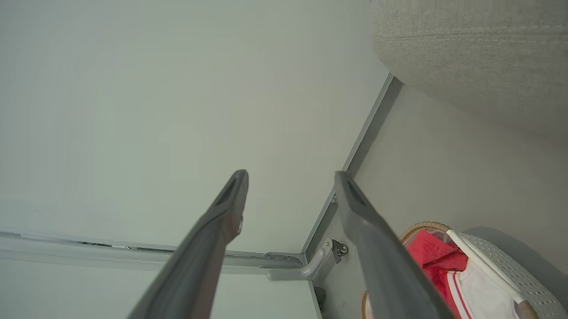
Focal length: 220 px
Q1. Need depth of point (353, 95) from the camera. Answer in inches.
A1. 25.5 inches

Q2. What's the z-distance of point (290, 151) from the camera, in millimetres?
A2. 709 millimetres

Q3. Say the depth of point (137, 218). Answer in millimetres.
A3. 729 millimetres

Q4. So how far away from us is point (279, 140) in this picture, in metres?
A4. 0.685 metres

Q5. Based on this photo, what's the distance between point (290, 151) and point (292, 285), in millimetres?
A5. 502 millimetres

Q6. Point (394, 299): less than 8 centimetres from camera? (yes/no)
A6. yes

